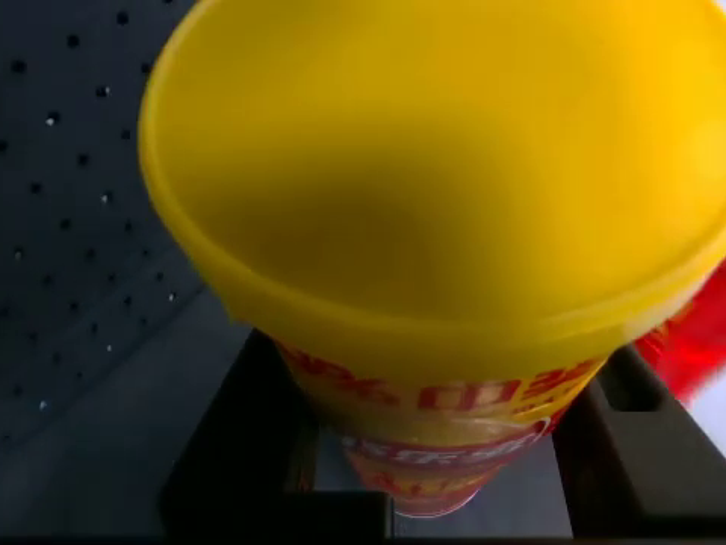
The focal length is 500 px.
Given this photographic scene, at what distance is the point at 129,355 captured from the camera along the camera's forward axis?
1.144 ft

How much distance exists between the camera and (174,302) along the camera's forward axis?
0.361 metres

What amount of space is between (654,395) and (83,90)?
279 mm

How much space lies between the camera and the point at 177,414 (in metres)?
0.318

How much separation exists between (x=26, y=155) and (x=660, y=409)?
11.10 inches

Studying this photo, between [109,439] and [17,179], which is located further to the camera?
[109,439]

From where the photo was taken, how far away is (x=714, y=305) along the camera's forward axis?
175 mm

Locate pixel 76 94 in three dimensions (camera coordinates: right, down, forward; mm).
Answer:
(-140, -87, 252)

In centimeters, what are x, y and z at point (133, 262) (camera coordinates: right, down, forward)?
(-14.4, -0.6, 32.1)

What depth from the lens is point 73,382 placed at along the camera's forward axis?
12.74 inches

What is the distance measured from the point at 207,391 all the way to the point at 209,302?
0.073m

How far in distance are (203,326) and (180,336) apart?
0.017 m

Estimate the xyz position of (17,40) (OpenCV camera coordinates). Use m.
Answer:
(-0.150, -0.101, 0.226)

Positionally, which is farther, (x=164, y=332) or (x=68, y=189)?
(x=164, y=332)

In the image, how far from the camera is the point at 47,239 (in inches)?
10.78

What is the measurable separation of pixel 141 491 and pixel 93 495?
0.092 feet

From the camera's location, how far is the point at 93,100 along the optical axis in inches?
10.23

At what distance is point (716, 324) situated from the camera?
0.182 meters

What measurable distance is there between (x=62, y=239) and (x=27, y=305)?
4.1cm

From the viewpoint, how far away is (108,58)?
25.6 cm
